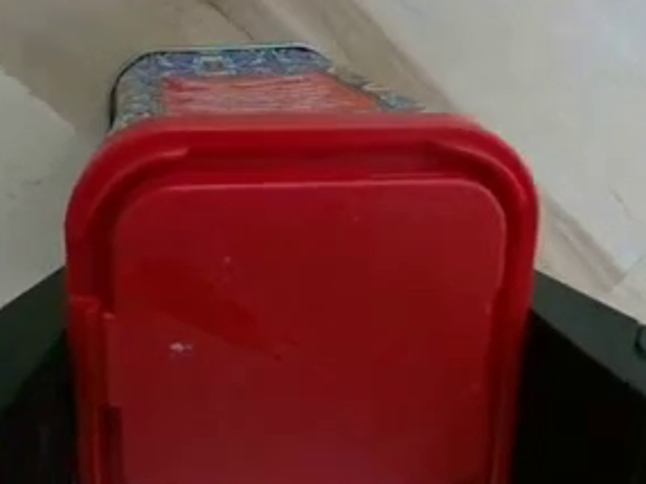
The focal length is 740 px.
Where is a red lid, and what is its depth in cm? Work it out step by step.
Location: (300, 246)
Edges: (70, 338), (521, 338)
Apparent size = 521 - 70 = 451 px
Physical size ~ 4.6 cm
Distance = focal length * physical size / apparent size = 740 * 4.6 / 451 = 7.5 cm
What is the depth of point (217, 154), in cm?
7.0
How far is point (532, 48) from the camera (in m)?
0.152
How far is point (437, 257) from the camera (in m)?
0.072
